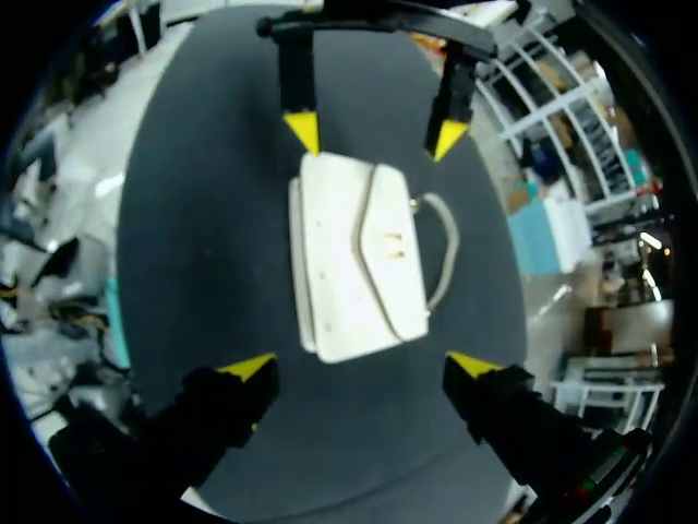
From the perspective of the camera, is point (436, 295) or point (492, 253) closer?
point (436, 295)

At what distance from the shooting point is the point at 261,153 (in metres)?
0.246

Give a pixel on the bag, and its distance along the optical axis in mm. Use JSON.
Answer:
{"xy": [356, 263], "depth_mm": 214}

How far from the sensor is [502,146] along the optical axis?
208.8 cm

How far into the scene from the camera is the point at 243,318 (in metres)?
0.217

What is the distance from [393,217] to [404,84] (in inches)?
15.61

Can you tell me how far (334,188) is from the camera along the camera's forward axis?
0.215 m

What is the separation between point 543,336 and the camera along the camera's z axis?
2025mm

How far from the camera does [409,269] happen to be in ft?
0.783

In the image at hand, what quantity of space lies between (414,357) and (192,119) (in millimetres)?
459

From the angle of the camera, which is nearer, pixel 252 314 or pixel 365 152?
pixel 252 314

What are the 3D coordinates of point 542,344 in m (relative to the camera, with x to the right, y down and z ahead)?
(2.132, 0.846, 2.002)

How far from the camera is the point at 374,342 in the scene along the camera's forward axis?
8.33 inches

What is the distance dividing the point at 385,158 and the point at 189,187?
277mm

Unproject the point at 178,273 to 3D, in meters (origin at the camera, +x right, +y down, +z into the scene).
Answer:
(-0.193, 0.002, 0.192)

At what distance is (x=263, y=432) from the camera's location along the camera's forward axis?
0.201 metres

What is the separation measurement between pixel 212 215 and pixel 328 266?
0.149m

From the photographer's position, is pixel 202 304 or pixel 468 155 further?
pixel 468 155
